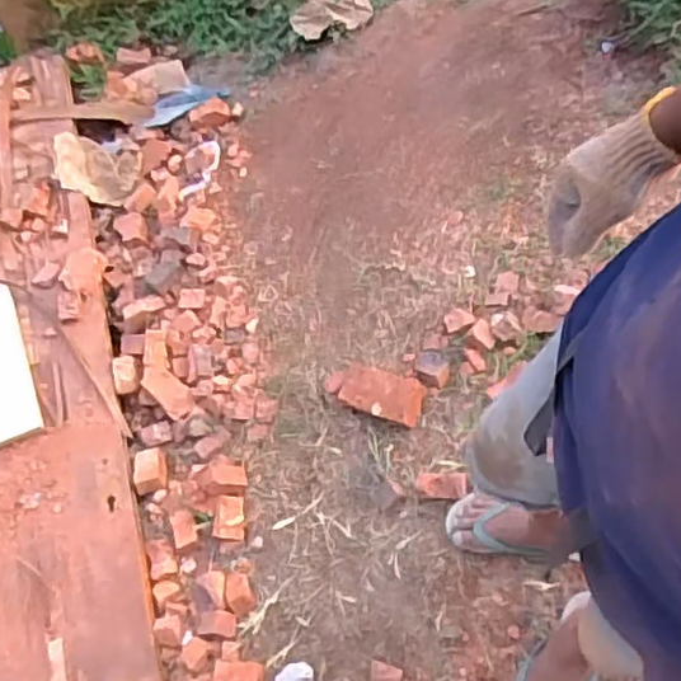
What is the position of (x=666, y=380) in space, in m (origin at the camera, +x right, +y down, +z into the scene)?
(0.142, 0.018, 0.331)

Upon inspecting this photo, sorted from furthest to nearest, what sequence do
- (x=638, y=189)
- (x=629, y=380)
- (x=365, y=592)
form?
(x=365, y=592)
(x=638, y=189)
(x=629, y=380)

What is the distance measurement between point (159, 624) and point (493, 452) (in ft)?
2.750

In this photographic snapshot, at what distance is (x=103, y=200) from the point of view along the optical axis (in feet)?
5.898

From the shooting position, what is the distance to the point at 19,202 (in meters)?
1.762

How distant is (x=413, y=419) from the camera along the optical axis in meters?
1.373

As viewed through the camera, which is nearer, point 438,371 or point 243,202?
point 438,371

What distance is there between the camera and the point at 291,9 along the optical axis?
187.9 cm

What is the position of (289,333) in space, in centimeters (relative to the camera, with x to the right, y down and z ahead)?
(-9.9, -0.9, 158.6)

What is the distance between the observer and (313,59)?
1.841m

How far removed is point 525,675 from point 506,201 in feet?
2.837

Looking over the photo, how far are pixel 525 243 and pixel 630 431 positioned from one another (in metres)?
1.152

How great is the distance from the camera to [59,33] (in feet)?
6.446

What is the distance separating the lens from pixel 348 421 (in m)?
1.443

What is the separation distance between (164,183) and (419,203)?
59.6cm

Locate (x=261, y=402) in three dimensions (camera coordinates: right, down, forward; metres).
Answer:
(-0.151, 0.124, 1.530)

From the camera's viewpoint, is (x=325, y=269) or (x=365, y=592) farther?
(x=325, y=269)

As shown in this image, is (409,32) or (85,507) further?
(409,32)

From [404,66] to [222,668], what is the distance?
1.293 metres

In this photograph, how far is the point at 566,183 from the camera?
0.630 metres

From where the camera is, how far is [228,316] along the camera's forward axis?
1.635 m

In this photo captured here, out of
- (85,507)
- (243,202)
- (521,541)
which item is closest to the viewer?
(521,541)

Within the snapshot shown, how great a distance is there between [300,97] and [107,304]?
62.4cm
